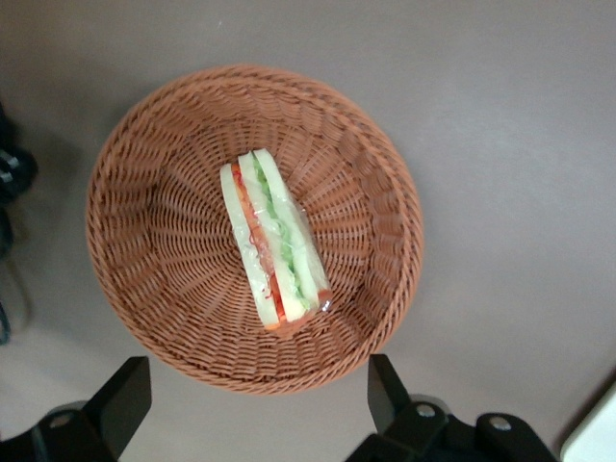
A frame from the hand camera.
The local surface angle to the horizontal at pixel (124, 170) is 60°.
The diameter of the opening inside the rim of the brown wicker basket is 27.2 centimeters.
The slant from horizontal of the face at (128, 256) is 60°.
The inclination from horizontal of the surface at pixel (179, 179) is 4°.
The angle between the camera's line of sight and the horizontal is 74°.
